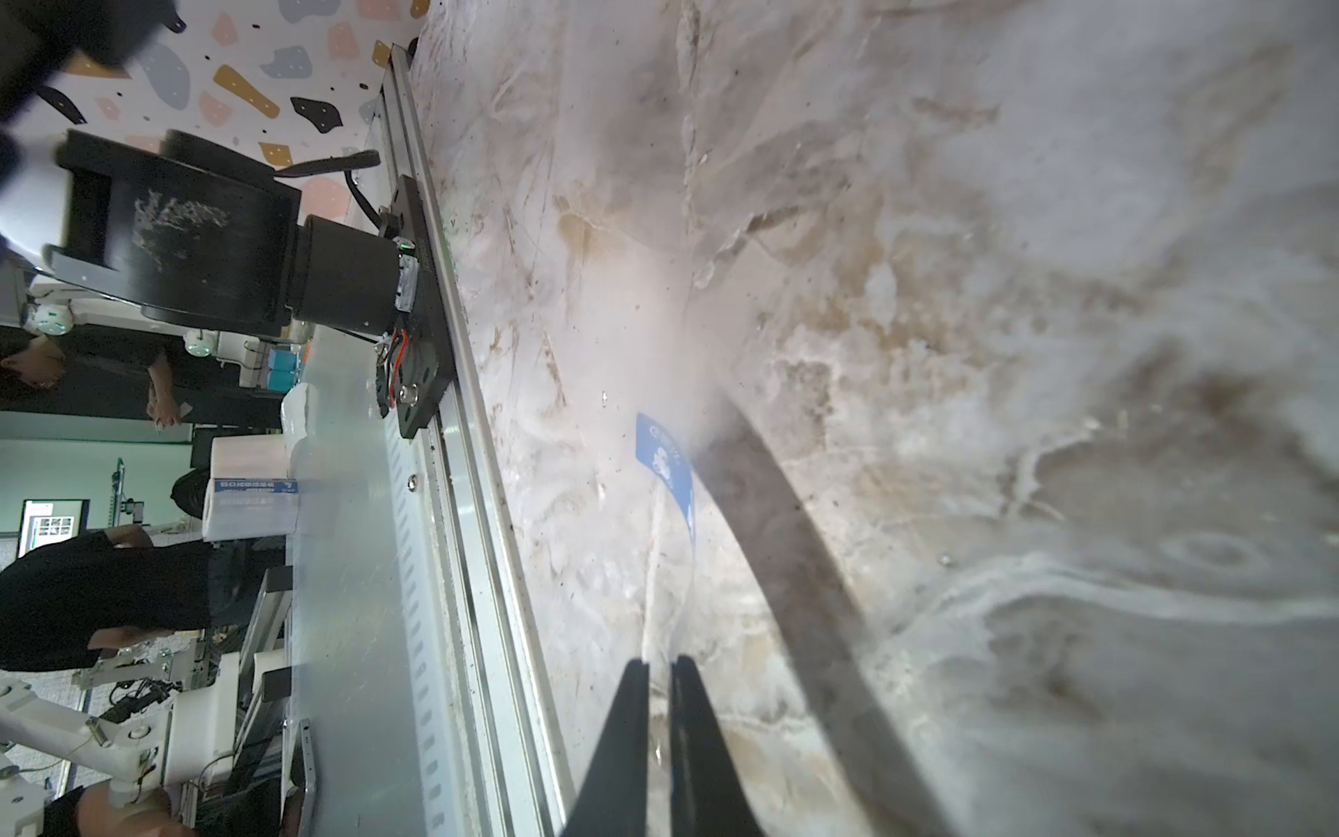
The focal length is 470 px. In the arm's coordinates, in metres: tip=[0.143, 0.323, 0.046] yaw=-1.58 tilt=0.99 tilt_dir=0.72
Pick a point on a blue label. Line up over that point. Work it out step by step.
Blue label: at (662, 457)
Where the gripper would land: (754, 654)
Gap right in the image ≈ -0.030 m
Gap up in the image ≈ 0.049 m
Image right, in the arm's axes = (cos(yaw), sin(yaw)) = (cos(-1.58), sin(-1.58)) = (-0.009, -1.000)
Image up, in the arm's axes = (-sin(yaw), cos(yaw)) = (1.000, -0.009)
Move = gap right * image right + gap up * image up = -0.030 * (-0.009, -1.000) + 0.049 * (1.000, -0.009) = (0.049, 0.030) m
Goal = tip + move = (0.143, 0.323) + (0.049, 0.030) = (0.192, 0.353) m
Length of the move = sqrt(0.049^2 + 0.030^2) = 0.057 m
Lined up before the move (within 0.02 m)? 0.057 >= 0.02, so no
